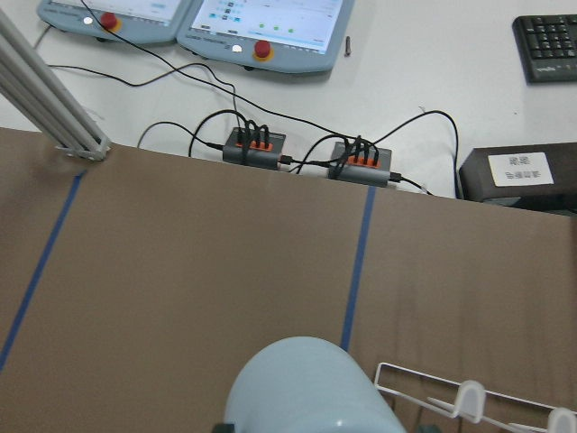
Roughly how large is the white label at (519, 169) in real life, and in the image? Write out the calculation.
Actual size ≈ 8.1 cm
Opposite edges: (491, 171), (549, 168)
Size in the image = √((549 - 491)² + (171 - 168)²) = 58 px
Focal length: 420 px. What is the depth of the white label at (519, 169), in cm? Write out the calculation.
Depth = focal length × actual size / size in the image = 420 × 8.1 / 58 = 58.7 cm
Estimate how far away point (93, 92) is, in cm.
76.7
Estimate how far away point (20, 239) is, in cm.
55.3
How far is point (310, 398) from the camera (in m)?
0.142
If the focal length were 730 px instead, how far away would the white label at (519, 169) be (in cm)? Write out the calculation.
Depth = focal length × actual size / size in the image = 730 × 8.1 / 58 = 101.9 cm
